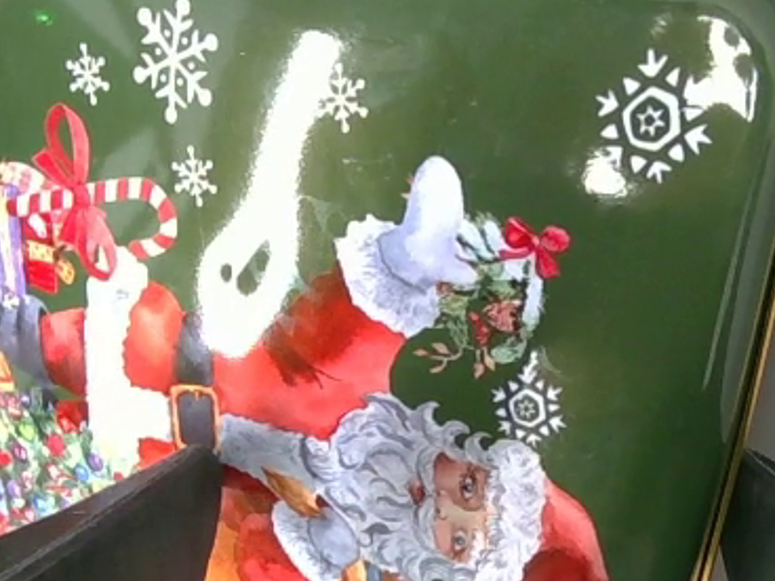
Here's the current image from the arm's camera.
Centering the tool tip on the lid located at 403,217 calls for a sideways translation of 0.8 cm to the left.
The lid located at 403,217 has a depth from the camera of 12.9 cm.
